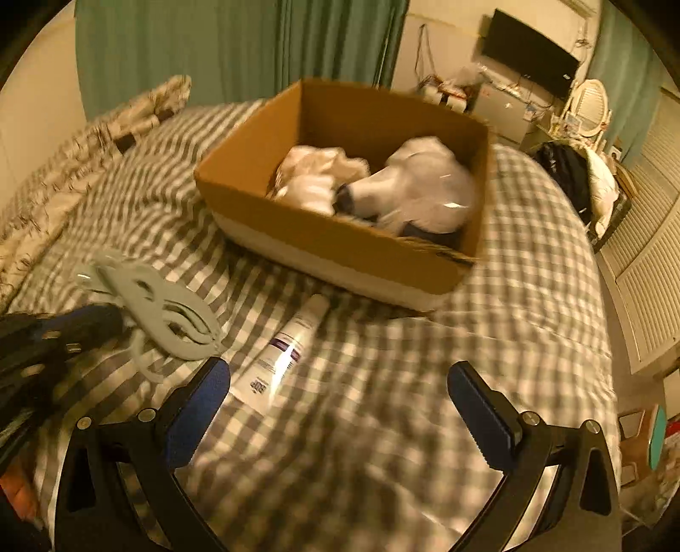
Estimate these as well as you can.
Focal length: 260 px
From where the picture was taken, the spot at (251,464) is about 5.2 inches away.
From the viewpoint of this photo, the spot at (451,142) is 9.4 inches away.
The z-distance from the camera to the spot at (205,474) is 4.6 inches.
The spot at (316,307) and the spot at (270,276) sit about 2.2 inches from each other.
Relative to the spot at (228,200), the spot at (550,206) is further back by 1.8 inches.
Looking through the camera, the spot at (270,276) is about 9.7 inches away.
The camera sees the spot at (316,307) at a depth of 9.2 inches.
